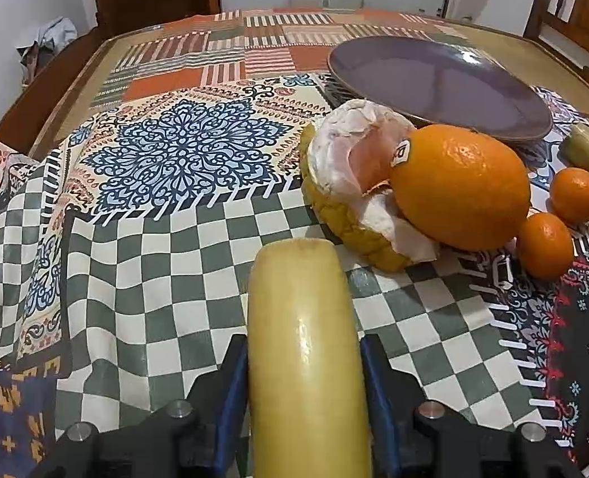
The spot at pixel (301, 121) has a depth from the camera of 23.5 cm.
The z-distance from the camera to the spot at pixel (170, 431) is 6.7 cm.
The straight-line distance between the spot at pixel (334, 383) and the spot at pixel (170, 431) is 4.7 cm.
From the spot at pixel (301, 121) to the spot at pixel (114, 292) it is 16.6 cm.
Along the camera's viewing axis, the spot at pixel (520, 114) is 23.5 cm out.
